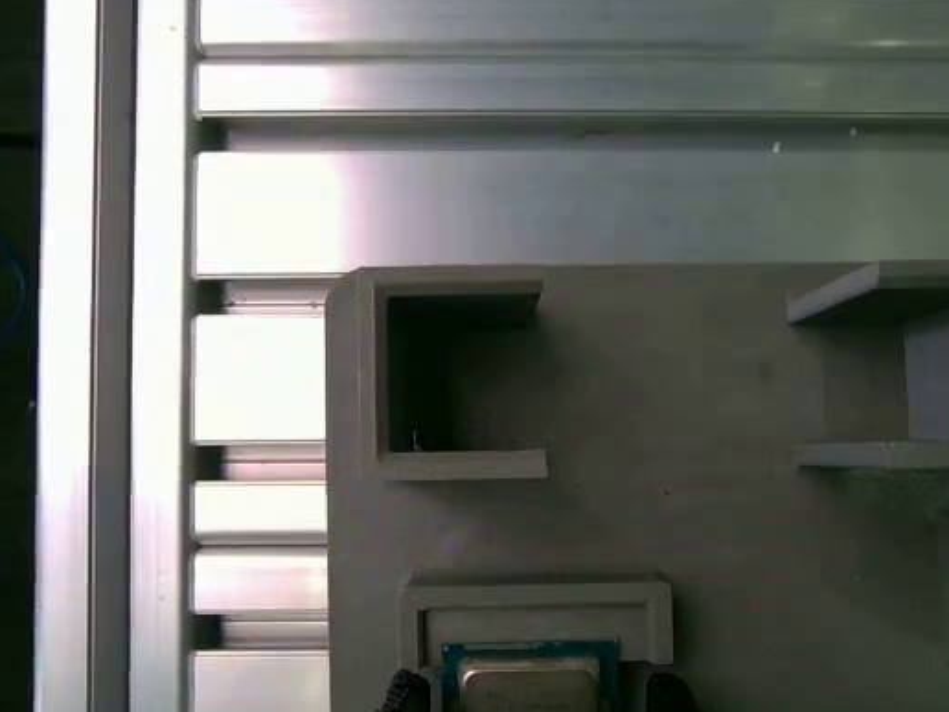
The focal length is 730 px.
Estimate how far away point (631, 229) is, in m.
0.176
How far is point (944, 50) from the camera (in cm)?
18.0
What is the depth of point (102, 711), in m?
0.172
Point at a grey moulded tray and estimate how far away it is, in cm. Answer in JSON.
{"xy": [940, 352], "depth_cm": 15.6}
